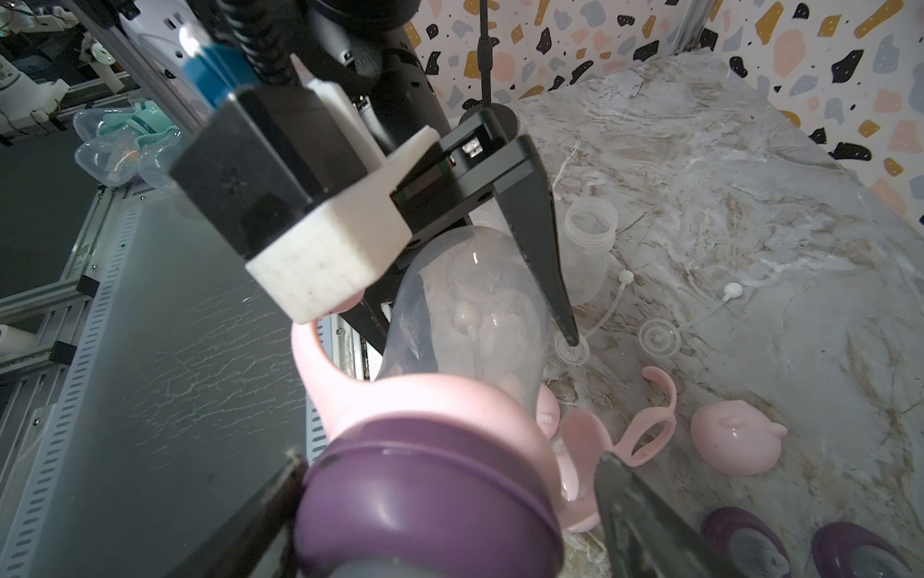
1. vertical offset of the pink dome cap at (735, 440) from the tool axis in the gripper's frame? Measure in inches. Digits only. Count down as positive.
7.0
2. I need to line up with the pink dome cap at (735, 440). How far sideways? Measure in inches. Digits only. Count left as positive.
-10.7
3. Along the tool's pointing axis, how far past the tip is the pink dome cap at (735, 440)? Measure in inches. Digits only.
6.3
